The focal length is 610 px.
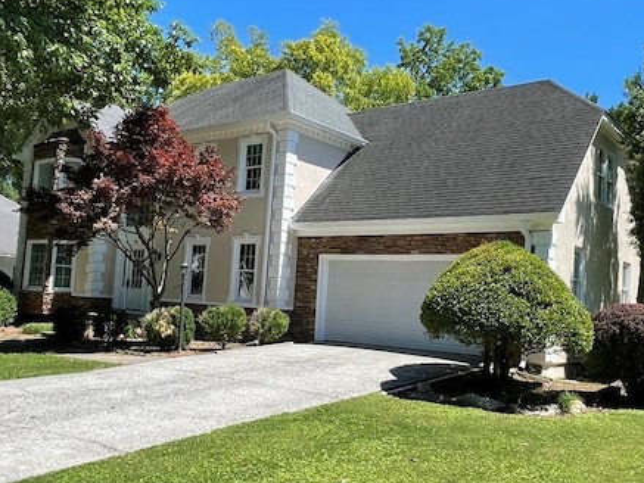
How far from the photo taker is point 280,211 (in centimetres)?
1648

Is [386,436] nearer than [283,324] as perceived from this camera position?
Yes

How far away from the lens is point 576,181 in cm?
1348

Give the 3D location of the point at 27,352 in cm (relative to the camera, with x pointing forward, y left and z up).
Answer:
(1365, 645, -245)

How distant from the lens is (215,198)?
14384mm

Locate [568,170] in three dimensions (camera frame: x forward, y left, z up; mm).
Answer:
(12907, -5295, 1535)

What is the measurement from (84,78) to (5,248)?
20746 millimetres

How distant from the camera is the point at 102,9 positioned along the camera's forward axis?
12.7m

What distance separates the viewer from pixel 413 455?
584cm

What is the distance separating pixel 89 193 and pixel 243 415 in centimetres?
779

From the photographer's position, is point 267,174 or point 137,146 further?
point 267,174

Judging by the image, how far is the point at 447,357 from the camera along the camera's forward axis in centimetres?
1333

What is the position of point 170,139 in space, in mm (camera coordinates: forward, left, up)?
(14441, 3512, 2371)

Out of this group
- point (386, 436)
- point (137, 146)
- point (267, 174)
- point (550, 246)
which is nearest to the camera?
point (386, 436)

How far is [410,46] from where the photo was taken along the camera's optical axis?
39.1 m

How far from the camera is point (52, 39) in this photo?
32.8 ft

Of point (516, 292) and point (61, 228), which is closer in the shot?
point (516, 292)

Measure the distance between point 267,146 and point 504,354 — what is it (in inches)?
388

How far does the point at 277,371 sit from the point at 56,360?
4.69 m

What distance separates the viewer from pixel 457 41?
38.2 metres

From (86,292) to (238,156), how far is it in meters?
7.34

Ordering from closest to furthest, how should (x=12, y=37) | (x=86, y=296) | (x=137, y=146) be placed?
(x=12, y=37) → (x=137, y=146) → (x=86, y=296)

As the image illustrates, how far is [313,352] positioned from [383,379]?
11.4 ft
